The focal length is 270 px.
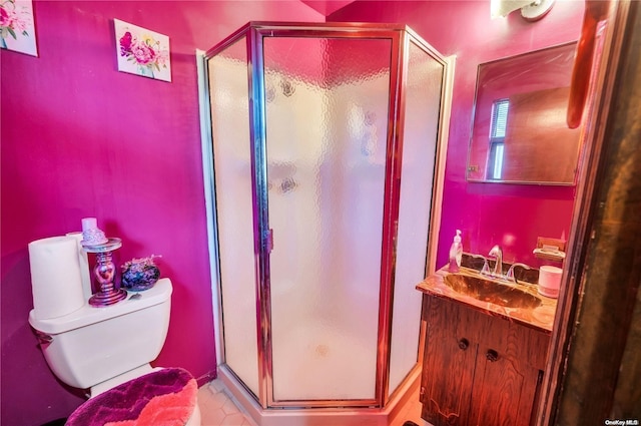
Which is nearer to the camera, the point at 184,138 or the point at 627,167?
the point at 627,167

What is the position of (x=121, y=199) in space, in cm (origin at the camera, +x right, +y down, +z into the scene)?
(-93, -6, 126)

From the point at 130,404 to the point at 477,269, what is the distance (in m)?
1.70

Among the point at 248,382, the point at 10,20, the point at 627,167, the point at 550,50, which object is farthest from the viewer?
the point at 248,382

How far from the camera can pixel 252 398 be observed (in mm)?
1511

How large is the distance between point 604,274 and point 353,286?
126 centimetres

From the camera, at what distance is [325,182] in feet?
4.75

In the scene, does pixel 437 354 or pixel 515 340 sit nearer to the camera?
pixel 515 340

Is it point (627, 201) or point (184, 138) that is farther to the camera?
point (184, 138)

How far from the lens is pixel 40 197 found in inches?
41.3

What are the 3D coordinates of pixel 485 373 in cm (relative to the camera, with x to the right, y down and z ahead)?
(74, 72, 120)

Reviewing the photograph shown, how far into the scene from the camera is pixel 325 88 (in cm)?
135

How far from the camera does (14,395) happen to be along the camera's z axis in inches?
42.2

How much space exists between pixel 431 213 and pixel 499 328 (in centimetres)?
71

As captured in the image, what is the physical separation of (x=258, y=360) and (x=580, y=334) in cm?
141

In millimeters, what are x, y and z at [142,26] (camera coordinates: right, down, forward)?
(-818, -857, 1233)

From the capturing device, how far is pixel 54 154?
1070 mm

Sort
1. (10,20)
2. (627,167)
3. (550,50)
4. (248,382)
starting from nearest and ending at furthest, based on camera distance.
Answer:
1. (627,167)
2. (10,20)
3. (550,50)
4. (248,382)

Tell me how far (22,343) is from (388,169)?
66.0 inches

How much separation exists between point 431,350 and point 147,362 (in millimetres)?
1356

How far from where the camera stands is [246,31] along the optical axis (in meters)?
1.18

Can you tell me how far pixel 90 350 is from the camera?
1.05 meters

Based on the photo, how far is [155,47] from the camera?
128 cm
